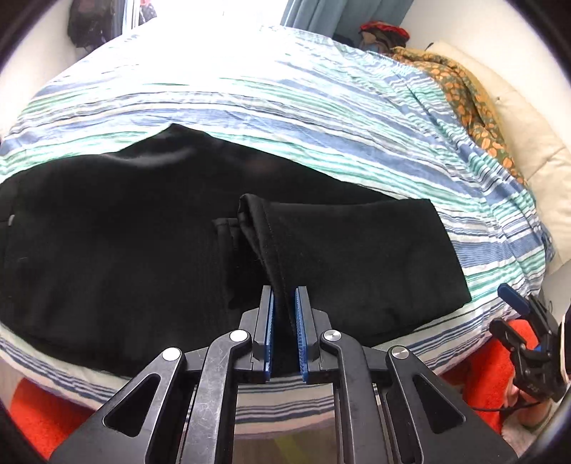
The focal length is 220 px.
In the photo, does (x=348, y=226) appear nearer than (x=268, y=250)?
No

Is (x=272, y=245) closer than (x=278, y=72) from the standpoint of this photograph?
Yes

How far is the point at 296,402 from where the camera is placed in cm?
14.2

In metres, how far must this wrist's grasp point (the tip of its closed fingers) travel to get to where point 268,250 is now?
0.03

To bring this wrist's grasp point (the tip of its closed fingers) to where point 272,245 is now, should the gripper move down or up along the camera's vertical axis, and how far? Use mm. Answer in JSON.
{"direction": "up", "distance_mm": 29}

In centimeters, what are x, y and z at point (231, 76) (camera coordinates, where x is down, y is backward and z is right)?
(-34.1, -37.2, -11.1)

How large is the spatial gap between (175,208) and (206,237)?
38 mm

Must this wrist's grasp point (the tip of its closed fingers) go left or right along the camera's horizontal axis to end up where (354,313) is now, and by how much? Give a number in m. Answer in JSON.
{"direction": "right", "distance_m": 0.059}

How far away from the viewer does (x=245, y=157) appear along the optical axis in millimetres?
217

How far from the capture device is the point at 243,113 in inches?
12.25

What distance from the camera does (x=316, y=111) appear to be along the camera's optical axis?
38.1 centimetres

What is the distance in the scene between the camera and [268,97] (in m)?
0.36

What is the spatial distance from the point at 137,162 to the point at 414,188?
1.414ft

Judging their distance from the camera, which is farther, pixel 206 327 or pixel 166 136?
pixel 166 136

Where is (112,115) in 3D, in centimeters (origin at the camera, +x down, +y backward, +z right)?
(-20.5, -24.7, -29.0)

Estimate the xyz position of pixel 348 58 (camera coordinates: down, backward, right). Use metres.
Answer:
(-0.963, -0.862, 0.354)

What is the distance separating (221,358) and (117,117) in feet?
1.29

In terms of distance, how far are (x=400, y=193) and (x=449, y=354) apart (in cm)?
25.9

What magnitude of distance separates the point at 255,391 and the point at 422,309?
179mm

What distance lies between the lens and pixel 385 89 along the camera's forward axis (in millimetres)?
691

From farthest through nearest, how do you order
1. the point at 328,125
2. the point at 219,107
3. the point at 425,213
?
1. the point at 328,125
2. the point at 219,107
3. the point at 425,213

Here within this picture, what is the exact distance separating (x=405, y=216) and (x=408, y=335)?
0.443 feet

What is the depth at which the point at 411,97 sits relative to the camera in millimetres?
708

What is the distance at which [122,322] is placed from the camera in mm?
121

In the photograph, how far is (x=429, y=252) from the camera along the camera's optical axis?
0.22m

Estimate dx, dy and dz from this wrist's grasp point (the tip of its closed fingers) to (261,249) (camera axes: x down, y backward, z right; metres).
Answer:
(-0.026, -0.018, -0.014)

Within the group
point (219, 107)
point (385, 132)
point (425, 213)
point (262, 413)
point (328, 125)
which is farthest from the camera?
point (385, 132)
